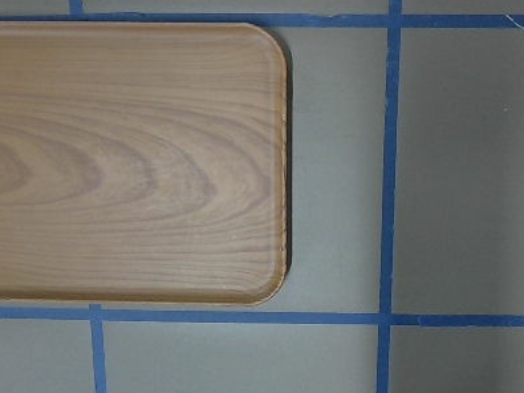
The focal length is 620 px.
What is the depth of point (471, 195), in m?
0.49
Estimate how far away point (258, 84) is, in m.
0.47
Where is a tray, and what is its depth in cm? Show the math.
Position in the image: (86, 161)
Edges: (90, 299), (92, 23)
Size in the image = sqrt((92 - 90)^2 + (299 - 23)^2) = 276 px
Real size ≈ 22.2 cm
Depth = focal length * real size / size in the image = 620 * 22.2 / 276 = 49.9 cm
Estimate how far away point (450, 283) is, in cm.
50.4
